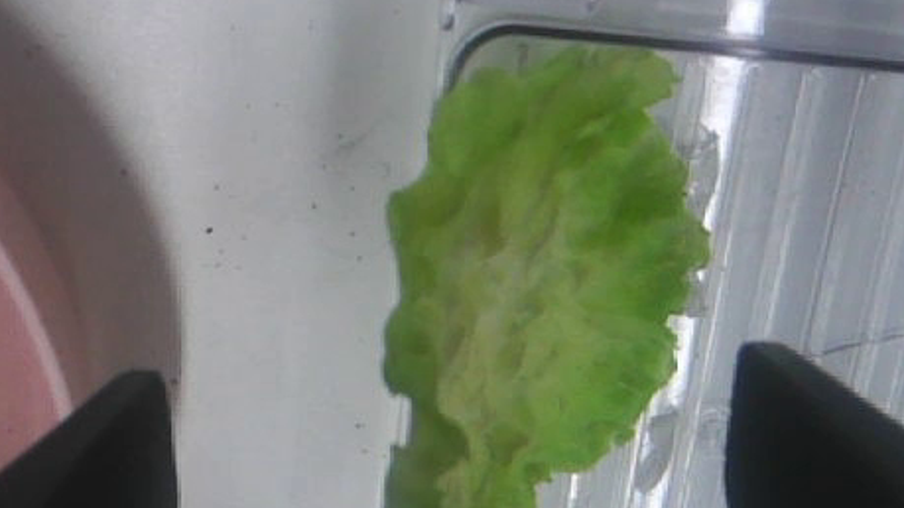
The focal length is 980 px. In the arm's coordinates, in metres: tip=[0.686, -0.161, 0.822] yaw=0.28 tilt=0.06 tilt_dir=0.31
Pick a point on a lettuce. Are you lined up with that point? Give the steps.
Lettuce: at (548, 243)
Going straight down, the gripper lands at: (434, 426)
Error right in the picture ≈ 0.026 m
Error up in the picture ≈ -0.004 m
Picture right, in the arm's axes = (cos(yaw), sin(yaw)) = (cos(0.28), sin(0.28)) = (0.961, 0.276)
Picture up, in the arm's axes = (-sin(yaw), cos(yaw)) = (-0.276, 0.961)
Move = error right * picture right + error up * picture up = 0.026 * (0.961, 0.276) + (-0.004) * (-0.276, 0.961) = (0.026, 0.003) m
New position = tip + move = (0.686, -0.161) + (0.026, 0.003) = (0.712, -0.158) m
Length of the move = sqrt(0.026^2 + 0.003^2) = 0.026 m
Lined up (within 0.02 m)? 0.026 >= 0.02, so no
